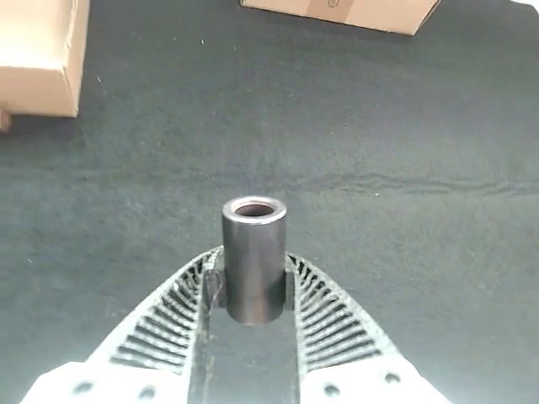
What does the dark sleeve measure across? Answer in a sentence.
The breadth of the dark sleeve is about 1.9 cm.
Could you tell me how long the dark sleeve is in the real world? Answer in a sentence.
The longest measurement of the dark sleeve is around 4.1 cm.
